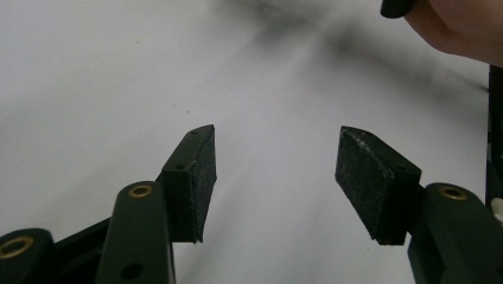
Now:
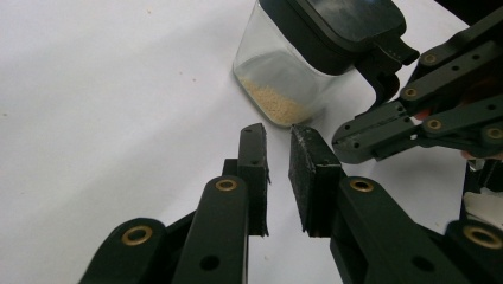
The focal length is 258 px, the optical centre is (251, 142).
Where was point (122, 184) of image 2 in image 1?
hidden
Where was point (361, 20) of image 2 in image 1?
moved
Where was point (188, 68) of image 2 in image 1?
[180, 98]
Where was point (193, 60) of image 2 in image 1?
[186, 90]
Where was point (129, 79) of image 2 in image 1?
[119, 118]
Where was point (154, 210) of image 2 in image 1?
hidden
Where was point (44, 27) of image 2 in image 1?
[27, 70]
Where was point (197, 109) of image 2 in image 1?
hidden
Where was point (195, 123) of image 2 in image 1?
hidden
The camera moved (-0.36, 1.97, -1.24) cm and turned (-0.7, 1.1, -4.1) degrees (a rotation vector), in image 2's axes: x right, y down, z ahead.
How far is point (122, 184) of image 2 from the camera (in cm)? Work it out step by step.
Same point in image 1: hidden, so can't triangulate
Depth by eye ≈ 14.8 cm
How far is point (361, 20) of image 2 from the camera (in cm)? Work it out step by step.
Same point in image 1: it moved, so can't triangulate
Depth by eye ≈ 13.9 cm
